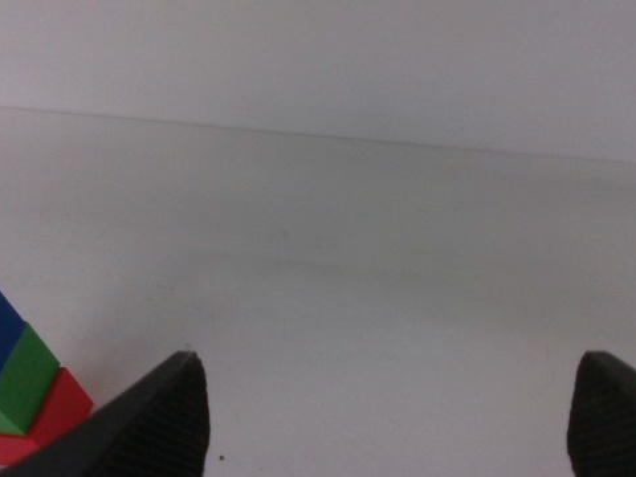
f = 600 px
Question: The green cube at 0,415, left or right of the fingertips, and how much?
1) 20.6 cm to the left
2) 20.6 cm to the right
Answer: 1)

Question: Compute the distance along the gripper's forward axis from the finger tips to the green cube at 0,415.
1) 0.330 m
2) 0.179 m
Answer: 2)

